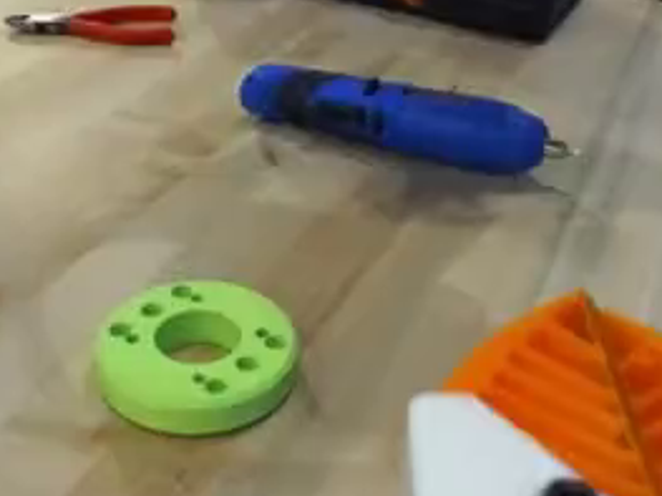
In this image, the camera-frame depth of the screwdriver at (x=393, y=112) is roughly 58.2 cm.
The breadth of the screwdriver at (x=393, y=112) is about 4.3 cm.
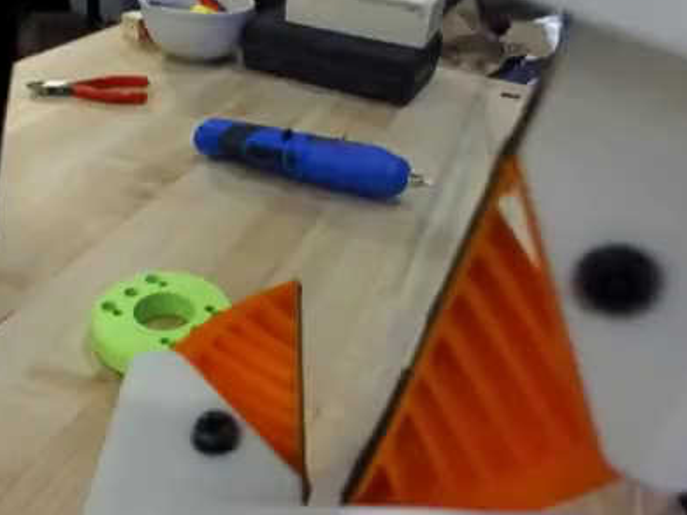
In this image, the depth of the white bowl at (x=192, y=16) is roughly 78.6 cm.
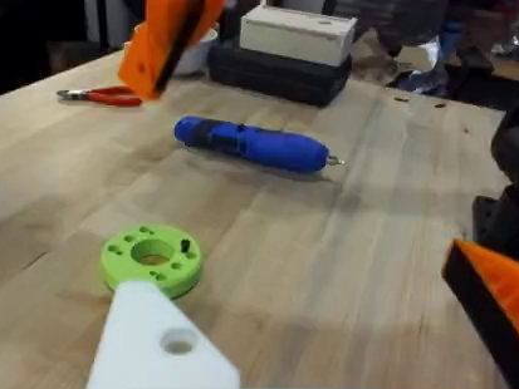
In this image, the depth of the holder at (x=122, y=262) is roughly 39.2 cm.
